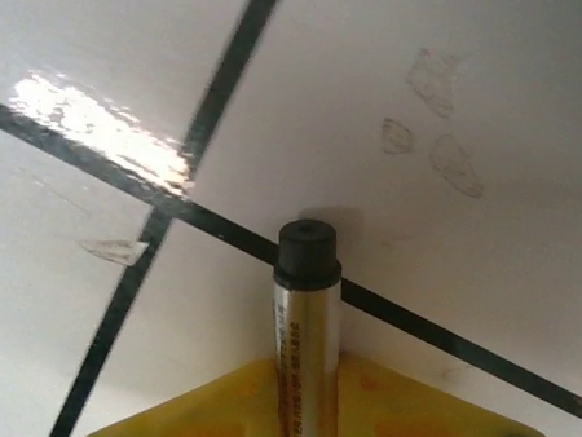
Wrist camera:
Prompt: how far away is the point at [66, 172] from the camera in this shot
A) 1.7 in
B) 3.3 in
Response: B) 3.3 in

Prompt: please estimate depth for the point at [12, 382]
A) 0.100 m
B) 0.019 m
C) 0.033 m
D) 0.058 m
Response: A) 0.100 m

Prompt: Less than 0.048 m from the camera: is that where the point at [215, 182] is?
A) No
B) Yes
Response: A) No

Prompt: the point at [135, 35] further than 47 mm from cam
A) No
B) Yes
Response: B) Yes

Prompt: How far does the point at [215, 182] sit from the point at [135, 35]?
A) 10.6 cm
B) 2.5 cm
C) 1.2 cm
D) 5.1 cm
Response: B) 2.5 cm

